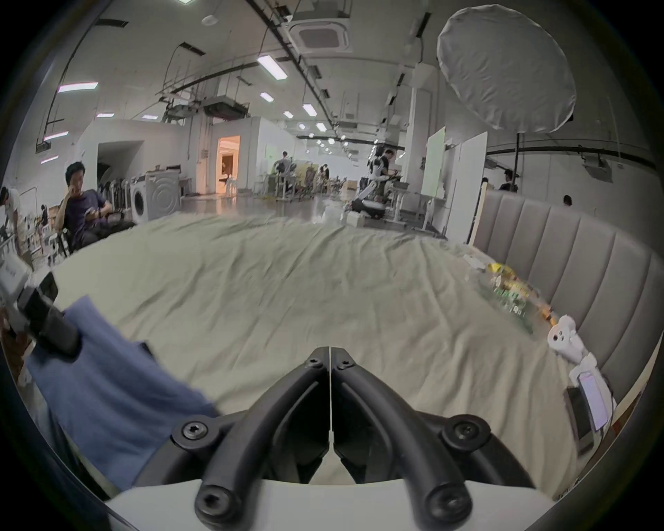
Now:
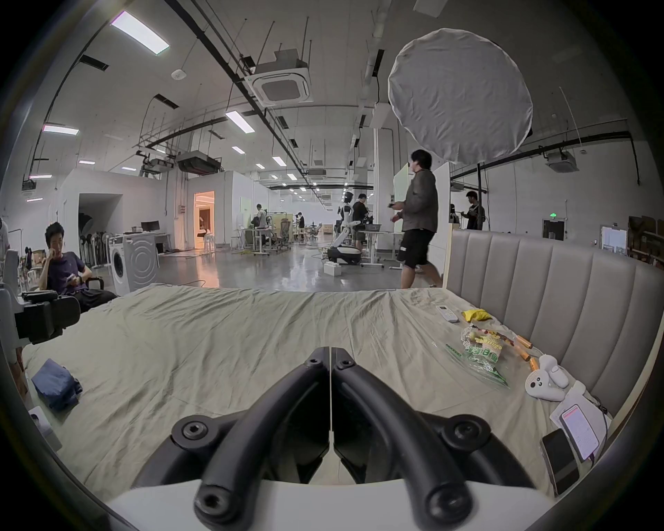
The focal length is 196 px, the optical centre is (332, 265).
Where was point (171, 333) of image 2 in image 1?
[196, 245]
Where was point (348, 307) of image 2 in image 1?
[380, 239]
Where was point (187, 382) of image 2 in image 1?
[212, 282]
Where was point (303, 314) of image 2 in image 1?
[336, 239]
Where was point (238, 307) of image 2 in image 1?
[268, 228]
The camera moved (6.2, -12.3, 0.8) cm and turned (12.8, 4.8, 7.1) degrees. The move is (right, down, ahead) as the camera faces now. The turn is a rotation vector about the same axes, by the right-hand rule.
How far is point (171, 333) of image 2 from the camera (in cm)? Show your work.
Same point in image 1: (196, 245)
Lens distortion: too large to triangulate
Depth ~ 50.3 cm
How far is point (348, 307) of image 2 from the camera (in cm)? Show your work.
Same point in image 1: (380, 239)
Lens distortion: small
With the camera's turn undone = (380, 239) rotated by (-12.8, -4.8, -7.1) degrees = (362, 278)
Parallax in y = 278 - 307 = -29 px
Pixels from centre = 278 - 265 = 13 px
Depth = (focal length * move down - pixels from centre * move ahead) / parallax = (196 * (-12.3) - 13 * 0.8) / (-29) = (-2410.8 - 10.4) / (-29) = -2421.2 / (-29) = 83.5 cm
